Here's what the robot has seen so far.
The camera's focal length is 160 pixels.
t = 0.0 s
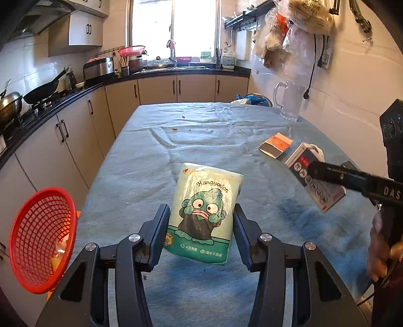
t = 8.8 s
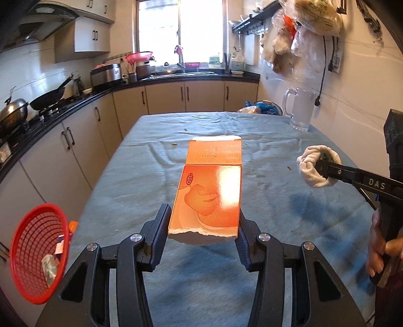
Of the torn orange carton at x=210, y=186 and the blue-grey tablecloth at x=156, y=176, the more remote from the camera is the blue-grey tablecloth.
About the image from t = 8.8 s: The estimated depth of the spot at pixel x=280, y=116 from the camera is 570 mm.
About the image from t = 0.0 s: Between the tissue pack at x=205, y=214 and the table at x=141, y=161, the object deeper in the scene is the table.
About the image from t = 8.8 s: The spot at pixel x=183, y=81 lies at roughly 1259 mm from the camera.
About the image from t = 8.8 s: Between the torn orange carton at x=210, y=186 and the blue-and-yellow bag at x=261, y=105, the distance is 963 mm.
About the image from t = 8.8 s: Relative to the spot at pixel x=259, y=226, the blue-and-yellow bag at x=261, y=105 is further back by 697 mm.
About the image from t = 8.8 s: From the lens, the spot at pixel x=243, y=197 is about 233 mm away.
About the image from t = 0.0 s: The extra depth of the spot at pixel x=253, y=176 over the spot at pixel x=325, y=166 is 142 mm.
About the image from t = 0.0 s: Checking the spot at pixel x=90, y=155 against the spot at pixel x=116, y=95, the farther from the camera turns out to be the spot at pixel x=116, y=95.
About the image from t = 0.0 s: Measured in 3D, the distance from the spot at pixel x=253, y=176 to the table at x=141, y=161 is 205 mm.
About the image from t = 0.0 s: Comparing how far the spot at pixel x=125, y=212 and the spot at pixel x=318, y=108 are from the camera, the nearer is the spot at pixel x=125, y=212.
